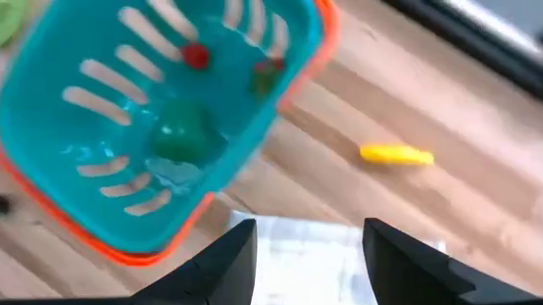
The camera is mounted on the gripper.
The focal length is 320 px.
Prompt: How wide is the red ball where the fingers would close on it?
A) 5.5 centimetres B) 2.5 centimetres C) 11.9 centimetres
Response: B) 2.5 centimetres

